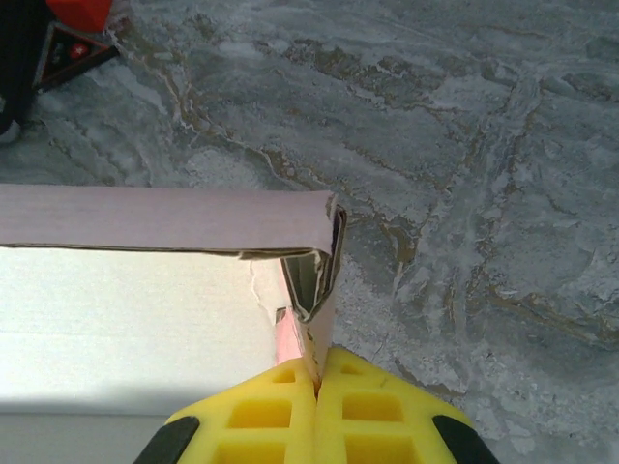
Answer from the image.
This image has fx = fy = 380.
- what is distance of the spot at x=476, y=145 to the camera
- 10in.
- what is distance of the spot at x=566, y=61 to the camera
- 11in.
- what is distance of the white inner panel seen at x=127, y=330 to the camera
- 5in.
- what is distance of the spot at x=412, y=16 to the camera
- 12in.
